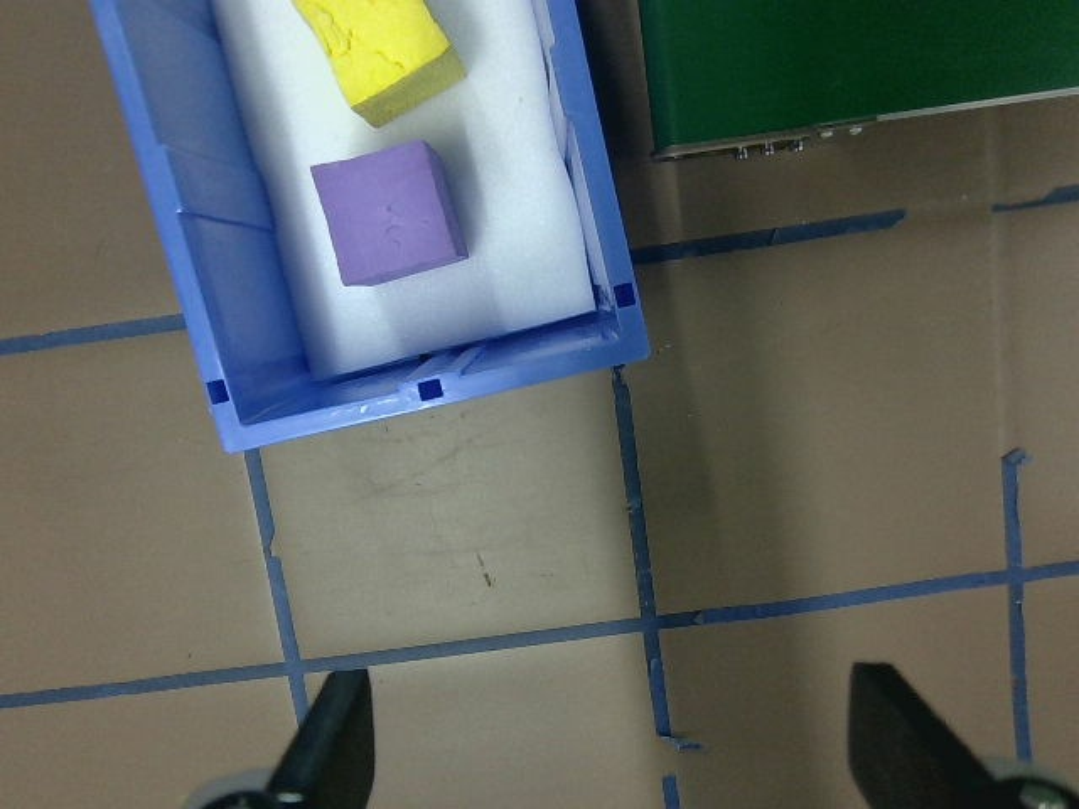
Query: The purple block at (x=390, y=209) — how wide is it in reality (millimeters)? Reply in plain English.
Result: A gripper closing on the purple block at (x=390, y=209) needs an opening of about 60 millimeters.
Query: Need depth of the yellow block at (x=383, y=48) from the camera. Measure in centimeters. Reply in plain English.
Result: The z-distance from the camera to the yellow block at (x=383, y=48) is 37.3 centimeters.
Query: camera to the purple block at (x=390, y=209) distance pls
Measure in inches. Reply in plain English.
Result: Relative to the camera, the purple block at (x=390, y=209) sits at a depth of 15.0 inches.
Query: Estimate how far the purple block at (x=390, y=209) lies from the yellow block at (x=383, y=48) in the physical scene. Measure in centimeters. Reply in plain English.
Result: The vector from the yellow block at (x=383, y=48) to the purple block at (x=390, y=209) has a length of 7.6 centimeters.
